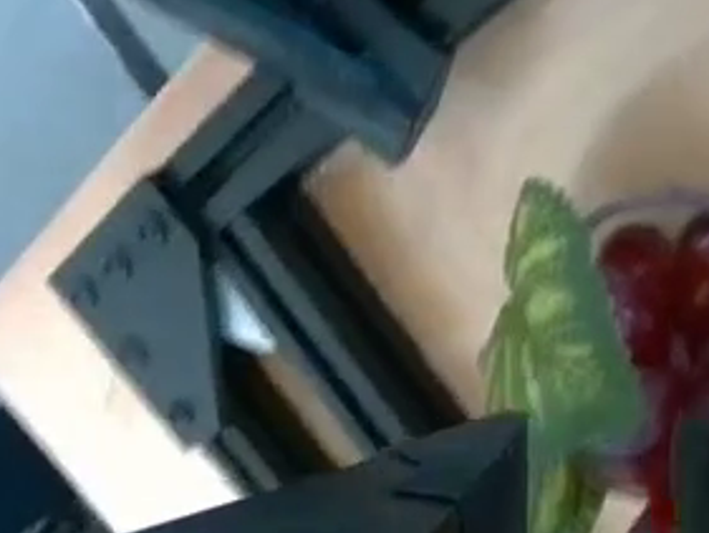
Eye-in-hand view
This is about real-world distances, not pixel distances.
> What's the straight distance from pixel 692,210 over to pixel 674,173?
0.8 cm
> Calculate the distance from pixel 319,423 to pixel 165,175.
8.0 cm
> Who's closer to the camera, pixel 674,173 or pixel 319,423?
pixel 674,173
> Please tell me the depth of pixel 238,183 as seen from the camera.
19.5 cm
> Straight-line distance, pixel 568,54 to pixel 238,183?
8.1 cm
